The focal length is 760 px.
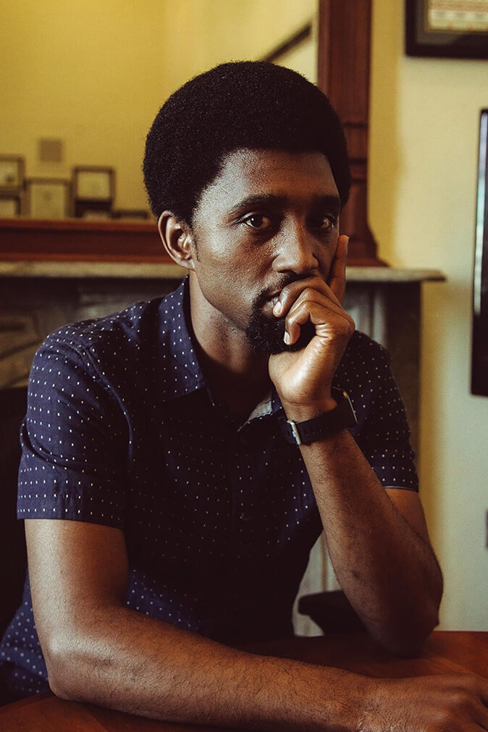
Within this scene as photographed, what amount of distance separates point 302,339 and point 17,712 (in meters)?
0.56

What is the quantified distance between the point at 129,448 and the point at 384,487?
1.20 feet

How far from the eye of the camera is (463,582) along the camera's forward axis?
7.69 ft

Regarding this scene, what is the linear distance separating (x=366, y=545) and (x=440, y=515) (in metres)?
1.41

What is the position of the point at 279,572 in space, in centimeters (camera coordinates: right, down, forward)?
(5, 31, 114)

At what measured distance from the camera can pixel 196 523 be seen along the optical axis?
1.07 metres

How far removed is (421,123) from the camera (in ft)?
7.23

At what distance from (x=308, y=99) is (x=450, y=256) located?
4.28 ft

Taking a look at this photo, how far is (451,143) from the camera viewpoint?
222 centimetres

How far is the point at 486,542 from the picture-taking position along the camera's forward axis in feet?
7.65

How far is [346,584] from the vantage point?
101 cm

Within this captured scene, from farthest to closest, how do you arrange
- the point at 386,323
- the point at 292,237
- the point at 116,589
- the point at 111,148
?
the point at 111,148
the point at 386,323
the point at 292,237
the point at 116,589

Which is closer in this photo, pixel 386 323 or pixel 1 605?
pixel 1 605

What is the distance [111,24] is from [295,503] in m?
3.49

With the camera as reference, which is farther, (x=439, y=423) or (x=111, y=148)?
(x=111, y=148)

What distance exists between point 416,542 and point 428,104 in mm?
1560

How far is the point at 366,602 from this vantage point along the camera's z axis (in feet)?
3.25

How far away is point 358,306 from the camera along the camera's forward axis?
2.23m

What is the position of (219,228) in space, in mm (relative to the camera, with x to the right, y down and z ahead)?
(-35, -190, 1050)

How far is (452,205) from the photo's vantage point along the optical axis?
2.24 metres

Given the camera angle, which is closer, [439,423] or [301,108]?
[301,108]

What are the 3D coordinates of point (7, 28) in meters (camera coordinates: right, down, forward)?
(-1.16, -1.65, 3.70)

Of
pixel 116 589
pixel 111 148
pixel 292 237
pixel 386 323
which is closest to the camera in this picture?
pixel 116 589
